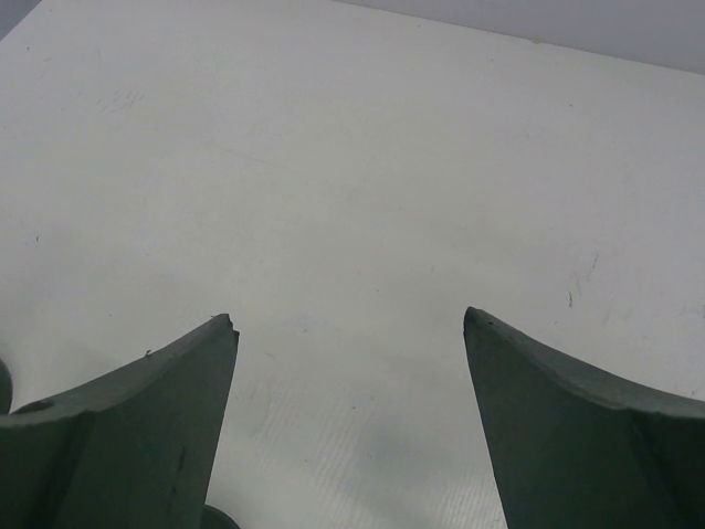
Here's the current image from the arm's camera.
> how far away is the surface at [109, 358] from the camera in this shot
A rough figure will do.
0.39 metres
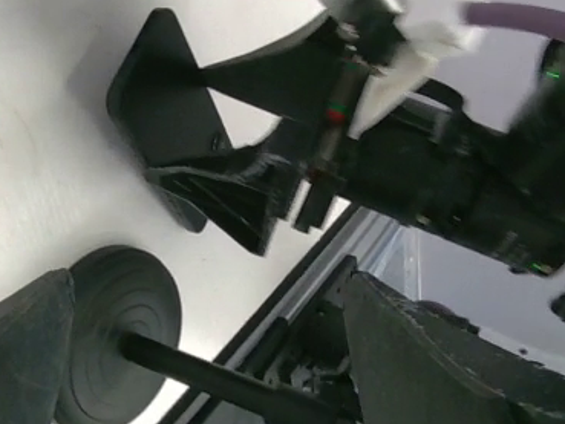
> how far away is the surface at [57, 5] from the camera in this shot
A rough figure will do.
0.29 metres
